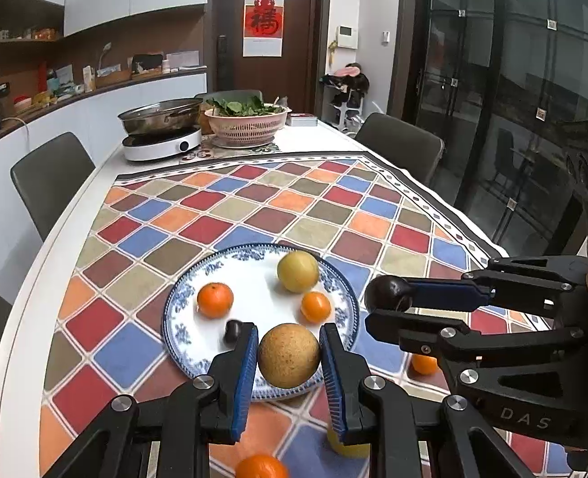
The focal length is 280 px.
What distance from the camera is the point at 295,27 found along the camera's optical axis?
186.2 cm

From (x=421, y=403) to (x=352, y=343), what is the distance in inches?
7.80

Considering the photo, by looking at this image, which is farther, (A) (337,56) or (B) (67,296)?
(A) (337,56)

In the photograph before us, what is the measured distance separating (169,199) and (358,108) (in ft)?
6.411

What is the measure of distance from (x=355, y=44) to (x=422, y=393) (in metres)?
2.509

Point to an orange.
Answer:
(262, 477)

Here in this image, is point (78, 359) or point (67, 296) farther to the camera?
point (67, 296)

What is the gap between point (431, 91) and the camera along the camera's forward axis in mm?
1508

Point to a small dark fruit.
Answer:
(233, 331)

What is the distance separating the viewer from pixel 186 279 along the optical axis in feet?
1.046

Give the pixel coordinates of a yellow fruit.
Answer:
[298,272]

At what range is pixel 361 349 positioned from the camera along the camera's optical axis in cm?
26.7

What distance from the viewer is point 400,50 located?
4.838ft

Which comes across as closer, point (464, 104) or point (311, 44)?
point (464, 104)

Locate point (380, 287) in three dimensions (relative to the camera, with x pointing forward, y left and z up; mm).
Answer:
(142, -46, -26)

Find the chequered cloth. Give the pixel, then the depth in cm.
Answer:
(246, 207), 48.9 cm

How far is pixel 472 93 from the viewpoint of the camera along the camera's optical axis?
1.178m

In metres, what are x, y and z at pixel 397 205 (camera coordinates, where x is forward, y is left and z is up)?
(0.537, -0.211, 0.071)

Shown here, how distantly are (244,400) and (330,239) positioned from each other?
357 millimetres

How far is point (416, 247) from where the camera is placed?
423mm

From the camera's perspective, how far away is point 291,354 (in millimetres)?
101
